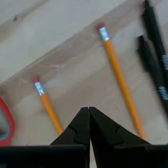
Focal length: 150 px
**Gripper aimed at the pens seen at column 161, row 70, within 5 centimeters? (yes/no)**
no

**How far in the gripper's pointing direction does the pens seen at column 161, row 70 lie beyond the fingertips? A rough figure will do.**
8 centimeters

